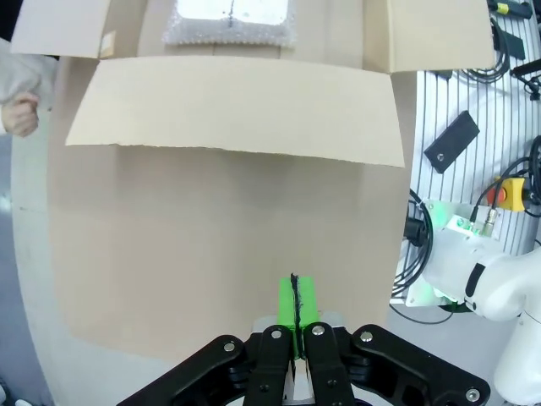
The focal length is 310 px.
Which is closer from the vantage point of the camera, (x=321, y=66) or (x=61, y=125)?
(x=321, y=66)

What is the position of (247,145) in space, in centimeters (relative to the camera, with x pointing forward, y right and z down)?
(26.8, -1.9, -5.5)

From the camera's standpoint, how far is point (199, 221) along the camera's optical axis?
442 millimetres

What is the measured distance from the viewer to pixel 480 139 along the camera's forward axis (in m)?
0.567

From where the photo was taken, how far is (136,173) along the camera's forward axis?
1.414ft

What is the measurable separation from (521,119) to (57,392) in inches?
111.03

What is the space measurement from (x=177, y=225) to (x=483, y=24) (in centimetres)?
47.6

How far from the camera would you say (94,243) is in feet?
1.472

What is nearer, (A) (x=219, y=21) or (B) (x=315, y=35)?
(A) (x=219, y=21)

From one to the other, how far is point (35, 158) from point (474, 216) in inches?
73.11

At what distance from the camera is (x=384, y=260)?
17.85 inches

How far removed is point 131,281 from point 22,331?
1869 millimetres

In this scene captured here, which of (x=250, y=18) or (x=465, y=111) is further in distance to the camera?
(x=465, y=111)

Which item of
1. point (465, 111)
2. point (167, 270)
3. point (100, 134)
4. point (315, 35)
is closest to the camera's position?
point (100, 134)

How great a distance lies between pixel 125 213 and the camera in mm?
441

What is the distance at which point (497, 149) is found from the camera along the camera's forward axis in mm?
570

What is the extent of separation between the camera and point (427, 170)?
0.577 meters

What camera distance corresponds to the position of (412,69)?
11.69 inches

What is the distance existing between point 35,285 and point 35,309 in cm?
18.2

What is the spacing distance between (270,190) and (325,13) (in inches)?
11.25

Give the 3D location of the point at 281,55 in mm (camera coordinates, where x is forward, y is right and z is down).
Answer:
(406, 18, -218)

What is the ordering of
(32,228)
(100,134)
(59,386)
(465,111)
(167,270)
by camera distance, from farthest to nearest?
(59,386) > (32,228) > (465,111) > (167,270) > (100,134)

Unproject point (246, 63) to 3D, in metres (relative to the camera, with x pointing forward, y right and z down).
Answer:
(0.304, -0.023, -0.153)
